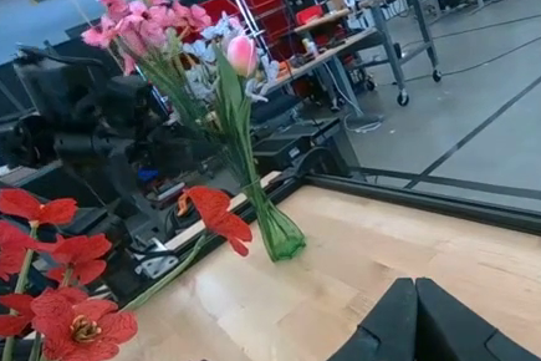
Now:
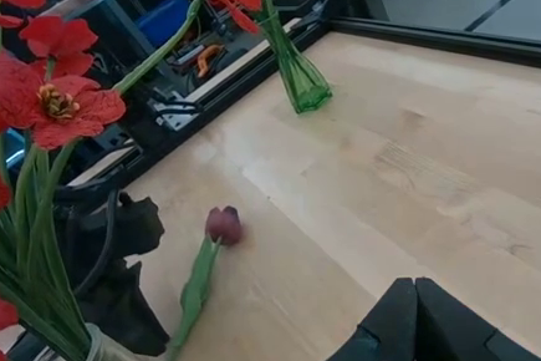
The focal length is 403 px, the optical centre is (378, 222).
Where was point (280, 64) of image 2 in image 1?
[258, 215]
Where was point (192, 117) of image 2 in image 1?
[170, 265]
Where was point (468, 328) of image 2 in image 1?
on the gripper
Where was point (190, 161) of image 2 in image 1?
[165, 310]
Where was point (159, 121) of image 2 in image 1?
[138, 270]
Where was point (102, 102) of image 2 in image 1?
[119, 324]
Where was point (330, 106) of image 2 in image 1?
[304, 256]
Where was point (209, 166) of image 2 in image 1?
[183, 315]
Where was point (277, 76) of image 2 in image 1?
[255, 226]
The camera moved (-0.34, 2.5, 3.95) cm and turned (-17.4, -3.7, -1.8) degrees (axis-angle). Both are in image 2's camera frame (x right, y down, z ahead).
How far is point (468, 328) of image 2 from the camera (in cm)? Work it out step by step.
In image 1: it moves with the camera, so can't triangulate
Estimated depth ~ 7.5 cm
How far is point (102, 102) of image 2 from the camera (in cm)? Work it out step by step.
In image 1: (119, 324)
Lens distortion: small
With the camera's turn undone = (119, 324) rotated by (17.4, 3.7, 1.8) degrees = (159, 191)
Parallax in y = 191 - 102 = 89 px
Pixels from centre = 191 - 222 = -31 px
Depth = (focal length * move down - pixels from centre * move ahead) / parallax = (403 * 2.5 - (-31) * 3.95) / 89 = (1007.5 - (-122.45)) / 89 = 1129.95 / 89 = 12.7 cm
